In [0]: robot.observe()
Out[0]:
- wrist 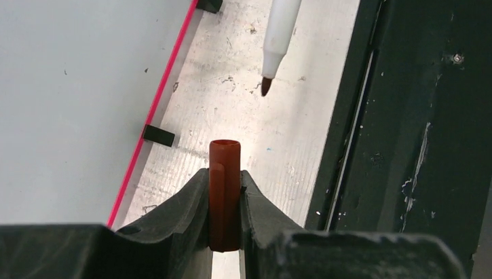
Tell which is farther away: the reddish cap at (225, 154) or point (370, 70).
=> point (370, 70)
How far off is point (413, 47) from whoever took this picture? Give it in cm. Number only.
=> 30.0
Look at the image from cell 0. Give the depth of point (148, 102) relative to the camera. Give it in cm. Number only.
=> 25.9
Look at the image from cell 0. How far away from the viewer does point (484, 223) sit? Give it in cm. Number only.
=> 28.3
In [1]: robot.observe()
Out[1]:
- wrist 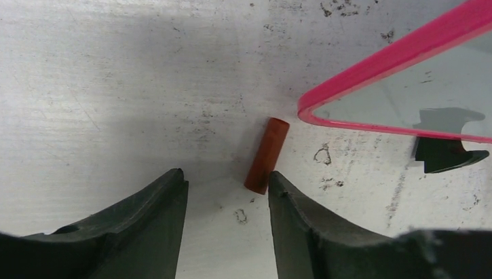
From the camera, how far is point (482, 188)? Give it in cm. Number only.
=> 22.6
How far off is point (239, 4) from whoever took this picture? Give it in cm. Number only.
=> 13.2
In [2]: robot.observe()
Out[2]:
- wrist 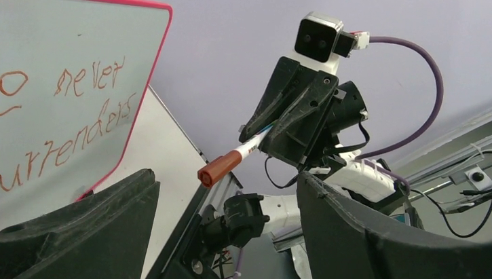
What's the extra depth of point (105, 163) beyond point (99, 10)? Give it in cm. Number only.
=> 18.3
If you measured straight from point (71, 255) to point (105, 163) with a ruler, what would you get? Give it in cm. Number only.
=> 39.4
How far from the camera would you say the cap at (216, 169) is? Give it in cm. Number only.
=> 18.1
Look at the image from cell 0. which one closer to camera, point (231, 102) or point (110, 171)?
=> point (110, 171)
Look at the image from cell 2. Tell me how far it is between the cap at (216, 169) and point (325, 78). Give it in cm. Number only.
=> 17.4
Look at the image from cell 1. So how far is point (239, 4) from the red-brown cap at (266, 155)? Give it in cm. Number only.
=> 7.4
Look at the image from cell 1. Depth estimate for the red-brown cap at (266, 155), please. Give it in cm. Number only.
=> 15.7
